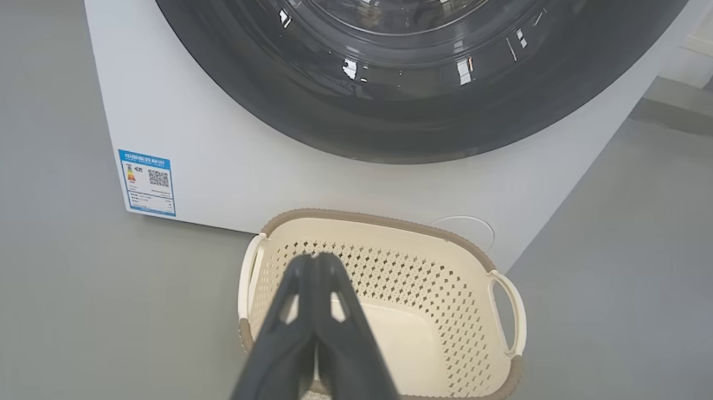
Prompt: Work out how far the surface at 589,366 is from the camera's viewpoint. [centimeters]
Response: It's 58.6 cm away.

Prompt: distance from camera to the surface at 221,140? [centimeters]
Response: 48.7 cm or so.

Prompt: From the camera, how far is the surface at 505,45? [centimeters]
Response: Roughly 40.1 cm.

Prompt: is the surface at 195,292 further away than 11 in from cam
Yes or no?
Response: yes

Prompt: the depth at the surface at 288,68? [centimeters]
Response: Approximately 40.0 cm.

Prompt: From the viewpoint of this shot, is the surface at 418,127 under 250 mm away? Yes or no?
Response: no

